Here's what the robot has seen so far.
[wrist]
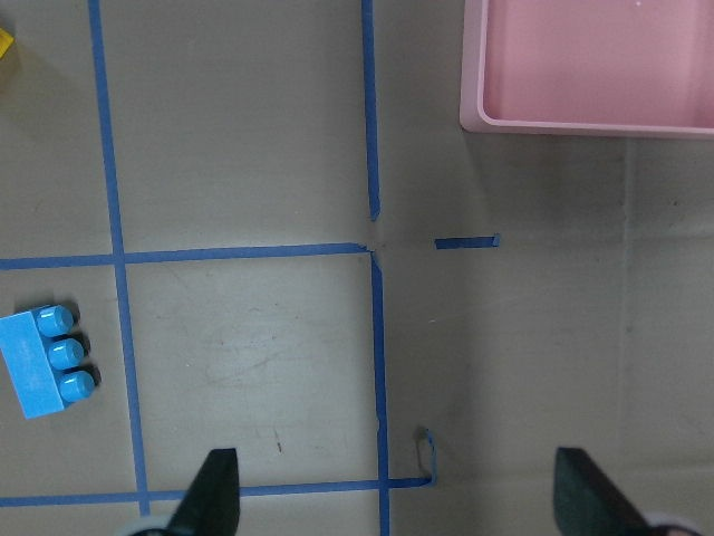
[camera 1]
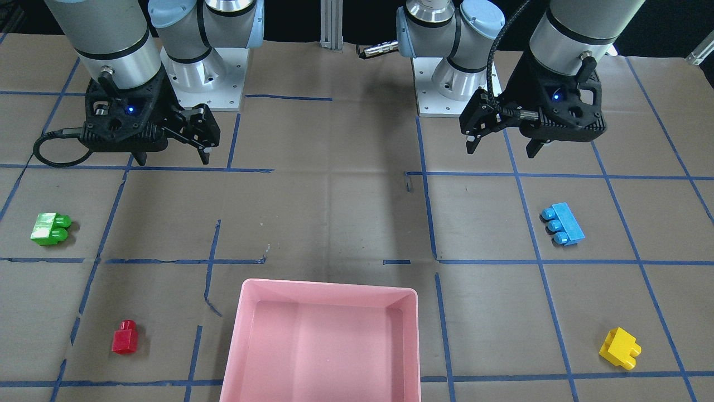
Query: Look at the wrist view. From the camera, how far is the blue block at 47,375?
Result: 468 mm.
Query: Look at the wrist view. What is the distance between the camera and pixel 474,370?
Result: 508 mm.
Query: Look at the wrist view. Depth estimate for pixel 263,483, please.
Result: 519 mm.
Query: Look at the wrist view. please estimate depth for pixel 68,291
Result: 488 mm.
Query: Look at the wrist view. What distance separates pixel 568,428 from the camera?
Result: 519 mm.
